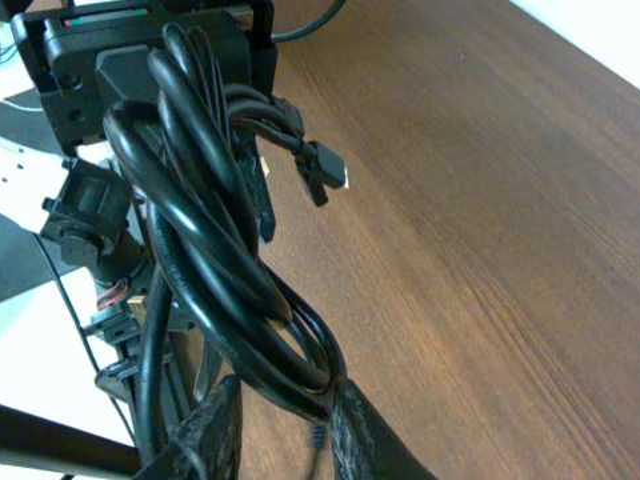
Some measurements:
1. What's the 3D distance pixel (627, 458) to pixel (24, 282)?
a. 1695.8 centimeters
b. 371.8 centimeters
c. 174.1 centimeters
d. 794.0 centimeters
c
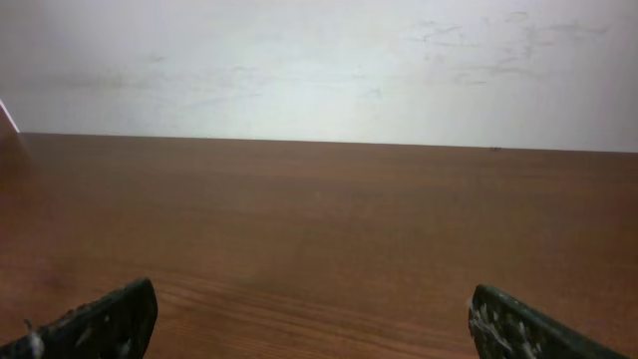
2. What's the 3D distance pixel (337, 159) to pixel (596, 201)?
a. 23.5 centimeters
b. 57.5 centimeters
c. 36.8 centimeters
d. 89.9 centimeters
c
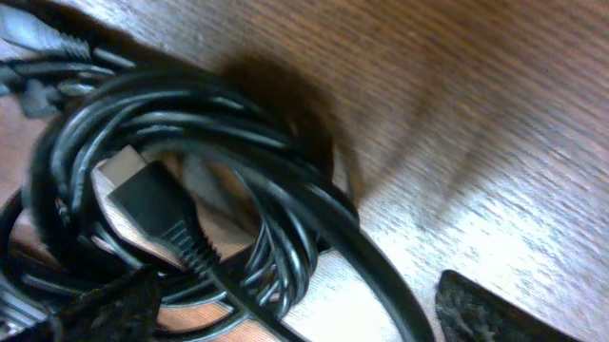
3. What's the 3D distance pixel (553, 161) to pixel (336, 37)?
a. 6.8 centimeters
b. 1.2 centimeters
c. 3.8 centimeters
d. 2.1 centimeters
a
